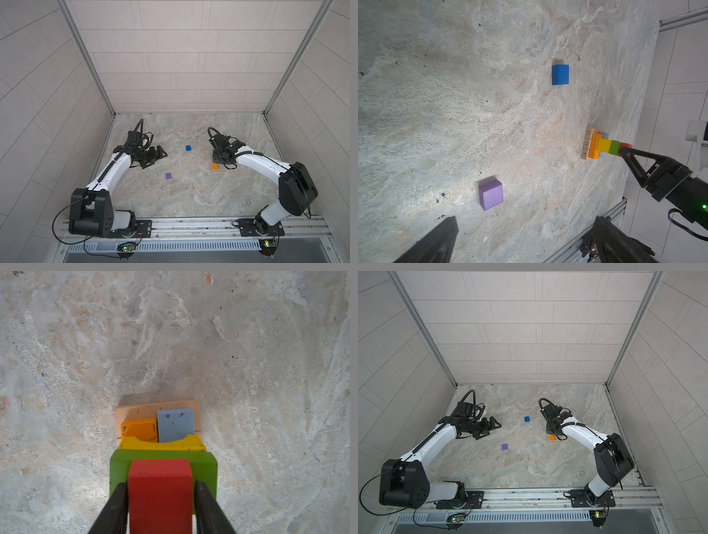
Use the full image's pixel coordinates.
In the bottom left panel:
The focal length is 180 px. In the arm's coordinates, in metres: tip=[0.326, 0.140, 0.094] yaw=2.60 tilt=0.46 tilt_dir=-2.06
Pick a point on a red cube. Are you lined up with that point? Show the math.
Red cube: pixel (159, 501)
Going straight down, the gripper lands at: (159, 493)
Gap right in the image: about 0.001 m
Gap up in the image: about 0.001 m
Image right, in the arm's axes = (cos(yaw), sin(yaw)) = (cos(2.60), sin(2.60)) = (-0.857, 0.516)
Image up, in the arm's axes = (-sin(yaw), cos(yaw)) = (-0.516, -0.857)
Move = gap right * image right + gap up * image up = 0.001 * (-0.857, 0.516) + 0.001 * (-0.516, -0.857) = (-0.001, 0.000) m
Goal = tip + move = (0.326, 0.140) + (-0.001, 0.000) = (0.325, 0.140) m
Distance to move = sqrt((-0.001)^2 + 0.000^2) = 0.001 m
Lined up (within 0.02 m)? 0.001 < 0.02, so yes
